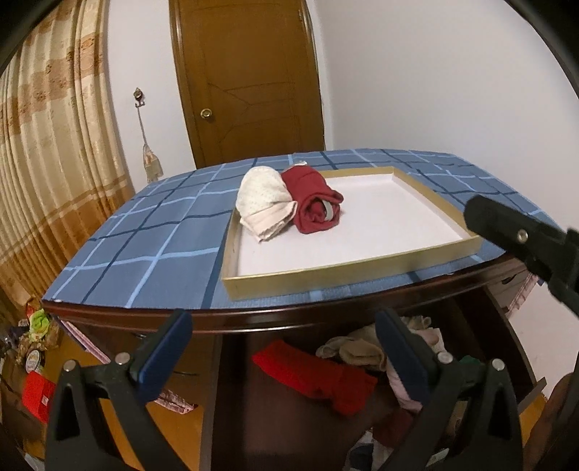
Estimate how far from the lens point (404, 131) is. Around 84.0 cm.
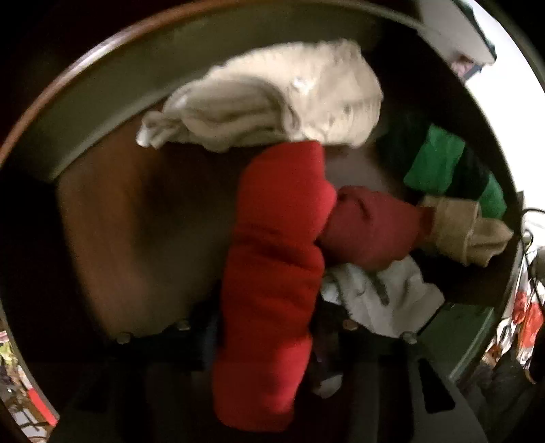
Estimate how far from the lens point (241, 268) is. Around 8.4 cm.
